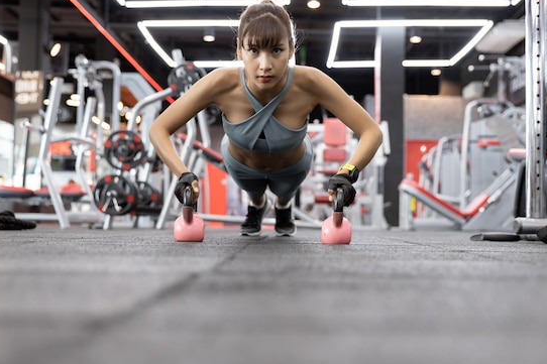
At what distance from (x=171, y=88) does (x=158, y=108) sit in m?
1.68

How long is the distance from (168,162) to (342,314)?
4.26 feet

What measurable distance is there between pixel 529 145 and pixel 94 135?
5.42 m

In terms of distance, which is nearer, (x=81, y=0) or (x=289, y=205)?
(x=289, y=205)

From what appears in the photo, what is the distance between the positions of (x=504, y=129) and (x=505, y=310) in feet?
15.4

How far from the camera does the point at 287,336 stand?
45 cm

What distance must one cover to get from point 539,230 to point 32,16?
708cm

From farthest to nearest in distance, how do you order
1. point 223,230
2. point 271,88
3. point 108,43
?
1. point 108,43
2. point 223,230
3. point 271,88

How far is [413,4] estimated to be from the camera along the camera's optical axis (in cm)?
592

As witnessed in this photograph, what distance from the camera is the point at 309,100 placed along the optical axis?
187 centimetres

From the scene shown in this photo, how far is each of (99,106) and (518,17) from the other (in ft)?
23.5

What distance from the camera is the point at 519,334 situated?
471 mm

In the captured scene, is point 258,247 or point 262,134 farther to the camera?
point 262,134

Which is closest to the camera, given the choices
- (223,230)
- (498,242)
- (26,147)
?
(498,242)

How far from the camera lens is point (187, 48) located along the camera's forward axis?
12.2m

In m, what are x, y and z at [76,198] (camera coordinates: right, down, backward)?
(-1.68, 0.14, -4.74)

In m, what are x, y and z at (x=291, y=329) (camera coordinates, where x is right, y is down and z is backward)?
(0.01, 0.12, -0.47)

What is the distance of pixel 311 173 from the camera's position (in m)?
7.27

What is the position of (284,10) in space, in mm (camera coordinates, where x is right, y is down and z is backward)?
(34, -563, -1850)

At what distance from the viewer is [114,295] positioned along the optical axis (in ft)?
1.94

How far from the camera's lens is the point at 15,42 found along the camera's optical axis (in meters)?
7.82

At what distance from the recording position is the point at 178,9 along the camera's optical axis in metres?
9.11
